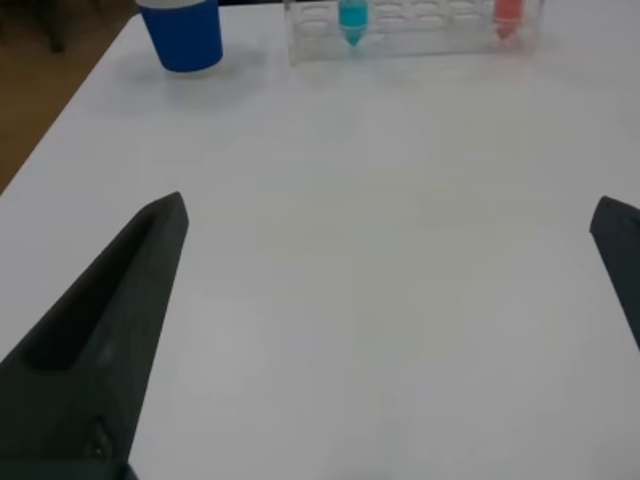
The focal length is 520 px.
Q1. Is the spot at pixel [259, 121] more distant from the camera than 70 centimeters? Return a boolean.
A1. false

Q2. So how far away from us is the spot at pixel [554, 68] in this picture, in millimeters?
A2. roughly 465 millimeters

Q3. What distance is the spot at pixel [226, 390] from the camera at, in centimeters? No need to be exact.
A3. roughly 26 centimeters

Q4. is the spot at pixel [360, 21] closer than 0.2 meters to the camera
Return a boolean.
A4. false

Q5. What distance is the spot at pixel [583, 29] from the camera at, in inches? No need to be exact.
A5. roughly 21 inches

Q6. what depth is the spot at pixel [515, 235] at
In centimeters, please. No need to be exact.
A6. roughly 32 centimeters

